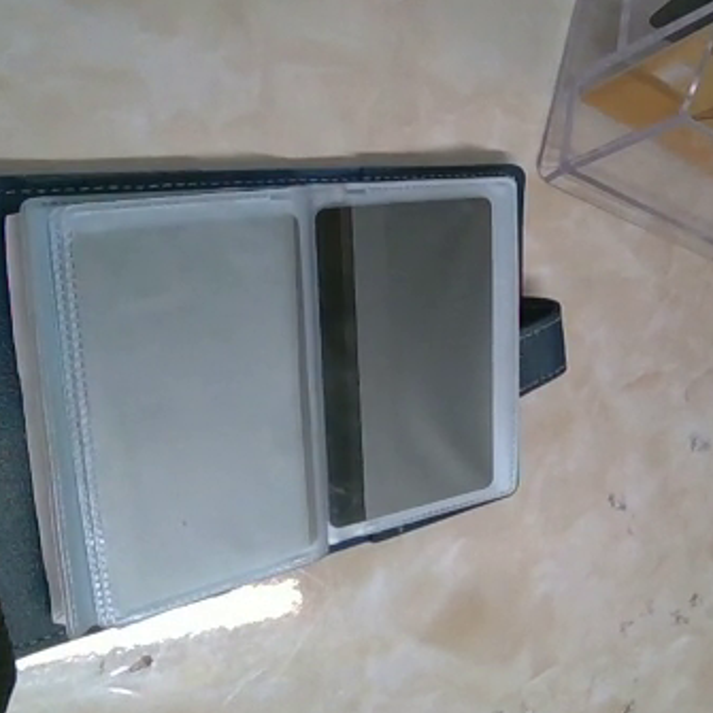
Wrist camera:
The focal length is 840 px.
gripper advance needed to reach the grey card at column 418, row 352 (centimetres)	13
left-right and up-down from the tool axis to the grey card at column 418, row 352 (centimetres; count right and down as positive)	1, 3
